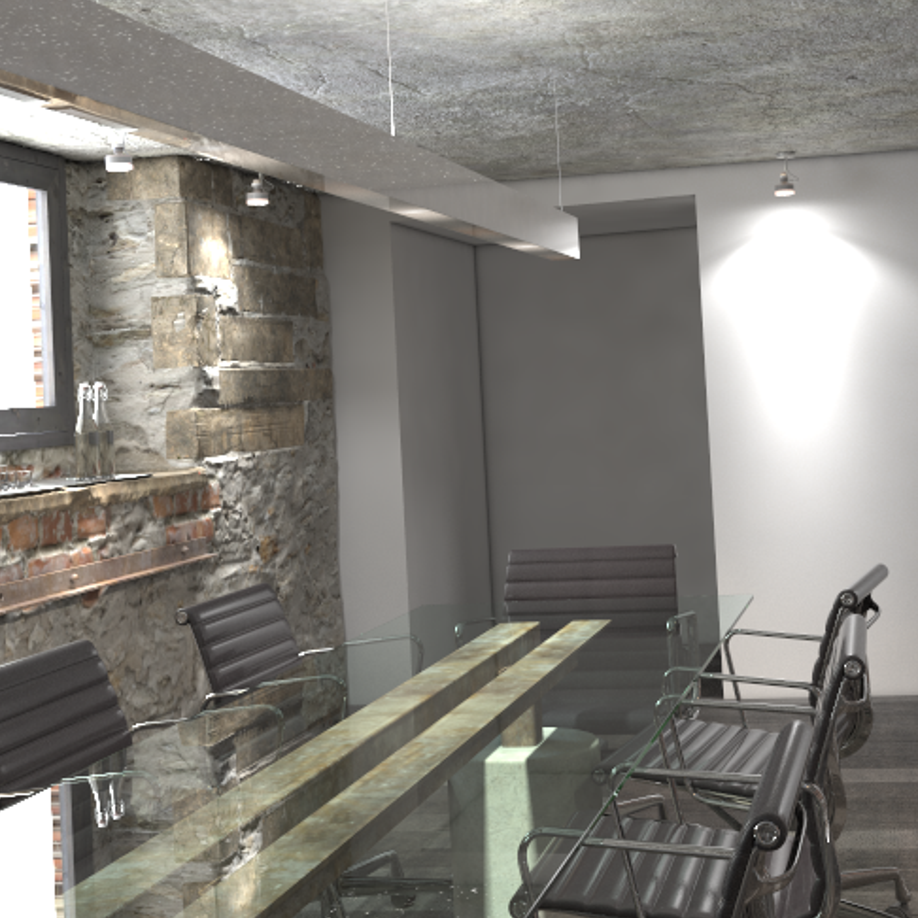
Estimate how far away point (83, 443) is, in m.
5.037
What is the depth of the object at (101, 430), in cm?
516.5
